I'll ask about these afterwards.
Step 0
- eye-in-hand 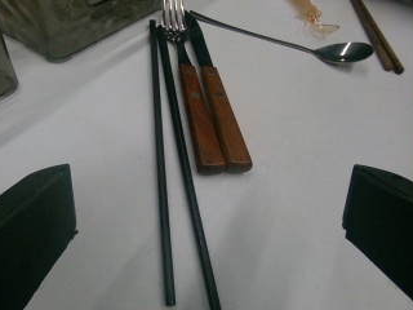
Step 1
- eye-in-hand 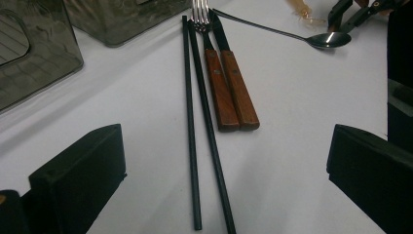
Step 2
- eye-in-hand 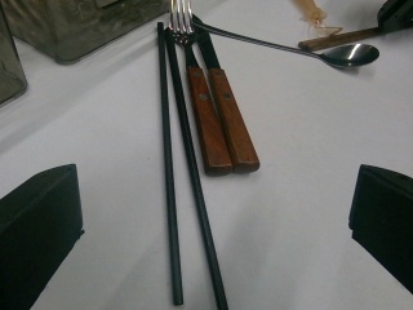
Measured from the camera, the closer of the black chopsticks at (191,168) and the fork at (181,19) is the black chopsticks.
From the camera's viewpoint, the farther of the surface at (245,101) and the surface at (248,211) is the surface at (245,101).
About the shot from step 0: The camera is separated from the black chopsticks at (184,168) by 6.5 in.
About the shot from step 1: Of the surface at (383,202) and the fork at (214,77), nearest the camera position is the surface at (383,202).
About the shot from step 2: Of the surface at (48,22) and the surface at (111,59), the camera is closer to the surface at (48,22).
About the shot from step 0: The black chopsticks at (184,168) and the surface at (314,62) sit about 7.7 in from each other.
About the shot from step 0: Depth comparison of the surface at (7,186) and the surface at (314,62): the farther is the surface at (314,62).
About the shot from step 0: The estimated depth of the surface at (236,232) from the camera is 6.0 in.
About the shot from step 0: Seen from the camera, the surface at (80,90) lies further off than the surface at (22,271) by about 5.1 in.
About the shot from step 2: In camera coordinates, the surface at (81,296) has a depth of 4.6 in.
